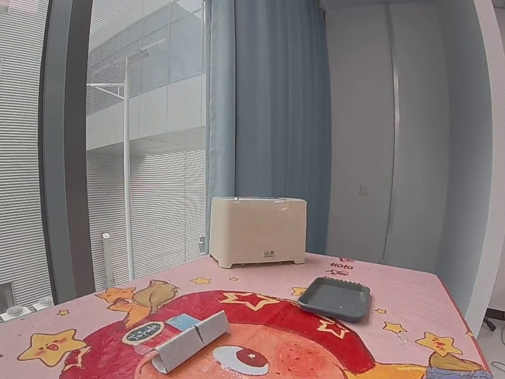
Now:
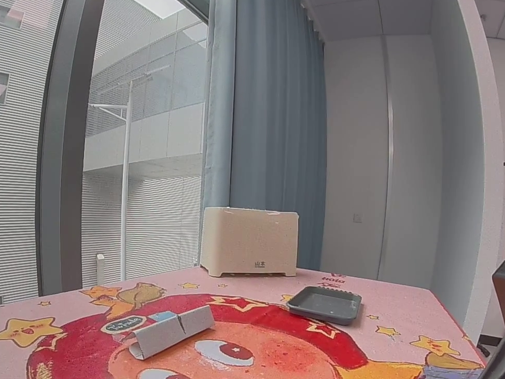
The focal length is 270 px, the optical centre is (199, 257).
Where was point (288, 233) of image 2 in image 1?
[296, 220]
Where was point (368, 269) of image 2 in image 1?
[375, 241]
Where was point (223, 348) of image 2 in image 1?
[239, 354]
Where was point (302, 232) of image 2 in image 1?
[309, 215]
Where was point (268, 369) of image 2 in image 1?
[283, 377]
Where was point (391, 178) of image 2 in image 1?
[397, 149]
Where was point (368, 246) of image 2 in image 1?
[375, 219]
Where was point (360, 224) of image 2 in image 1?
[367, 197]
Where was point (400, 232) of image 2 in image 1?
[407, 204]
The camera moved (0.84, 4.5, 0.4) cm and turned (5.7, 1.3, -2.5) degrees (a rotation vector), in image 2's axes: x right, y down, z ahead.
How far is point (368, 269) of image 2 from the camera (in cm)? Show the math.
Same point in image 1: (375, 241)
Lens distortion: too large to triangulate
Depth ≈ 237.3 cm
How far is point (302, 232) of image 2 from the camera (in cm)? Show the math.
Same point in image 1: (309, 215)
Lens distortion: too large to triangulate
Depth ≈ 205.2 cm
